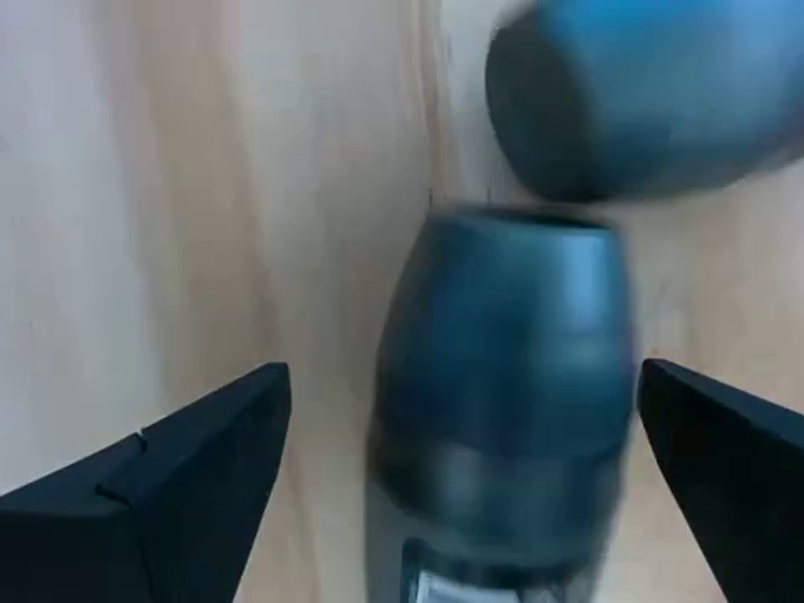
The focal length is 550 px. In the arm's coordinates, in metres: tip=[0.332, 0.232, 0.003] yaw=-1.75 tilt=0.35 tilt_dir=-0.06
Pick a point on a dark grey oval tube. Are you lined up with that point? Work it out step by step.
Dark grey oval tube: at (501, 409)
Where the gripper would land: (479, 391)
Gap right in the picture ~ 0.001 m
Gap up in the picture ~ 0.003 m
Picture right, in the arm's axes = (cos(yaw), sin(yaw)) = (cos(-1.75), sin(-1.75)) = (-0.178, -0.984)
Picture up, in the arm's axes = (-sin(yaw), cos(yaw)) = (0.984, -0.178)
Move = gap right * picture right + gap up * picture up = 0.001 * (-0.178, -0.984) + 0.003 * (0.984, -0.178) = (0.003, -0.002) m
Target = tip + move = (0.332, 0.232) + (0.003, -0.002) = (0.335, 0.230) m
Distance to move = sqrt(0.003**2 + (-0.002)**2) = 0.004 m
Lined up (within 0.02 m)? 0.004 < 0.02, so yes
